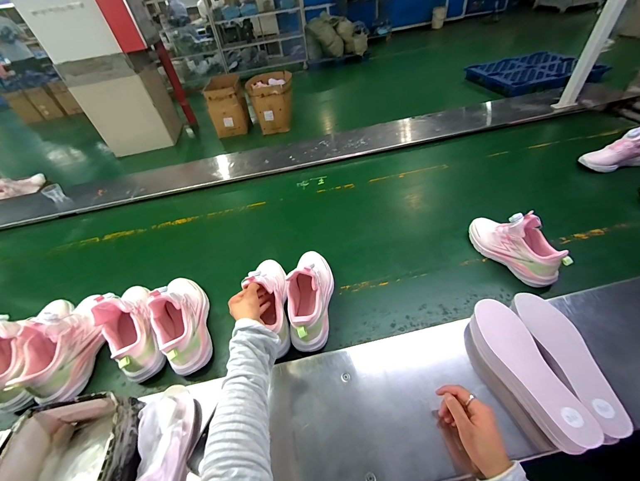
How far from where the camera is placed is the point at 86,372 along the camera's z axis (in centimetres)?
61.4

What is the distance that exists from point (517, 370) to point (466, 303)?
0.192m

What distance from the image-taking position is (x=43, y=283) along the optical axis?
2.830 feet

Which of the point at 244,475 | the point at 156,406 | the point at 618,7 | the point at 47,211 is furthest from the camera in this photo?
the point at 47,211

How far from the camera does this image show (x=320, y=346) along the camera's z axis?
1.914ft

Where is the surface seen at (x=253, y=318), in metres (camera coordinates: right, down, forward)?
(-0.122, 0.142, 0.493)

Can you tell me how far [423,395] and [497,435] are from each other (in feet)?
0.390

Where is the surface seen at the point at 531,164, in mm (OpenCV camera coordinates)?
(805, -290, 1024)

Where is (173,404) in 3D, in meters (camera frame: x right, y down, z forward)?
(-0.274, 0.306, 0.505)

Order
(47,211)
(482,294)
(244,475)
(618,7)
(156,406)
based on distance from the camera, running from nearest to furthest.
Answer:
(244,475) → (156,406) → (482,294) → (618,7) → (47,211)

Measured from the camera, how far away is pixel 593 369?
17.68 inches

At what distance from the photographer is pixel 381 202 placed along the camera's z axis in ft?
3.122

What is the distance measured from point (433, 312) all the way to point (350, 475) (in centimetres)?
36.1

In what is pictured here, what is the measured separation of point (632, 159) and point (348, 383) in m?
1.141

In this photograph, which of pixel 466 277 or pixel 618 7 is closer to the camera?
pixel 466 277

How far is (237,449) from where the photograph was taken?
347 millimetres

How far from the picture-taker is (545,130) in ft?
3.788

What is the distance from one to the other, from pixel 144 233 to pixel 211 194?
0.279 m

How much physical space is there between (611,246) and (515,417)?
554 millimetres

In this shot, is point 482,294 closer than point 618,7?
Yes

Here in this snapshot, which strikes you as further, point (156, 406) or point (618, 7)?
point (618, 7)

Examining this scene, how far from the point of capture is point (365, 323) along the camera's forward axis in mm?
633

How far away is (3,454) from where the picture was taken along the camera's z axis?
1.330 feet
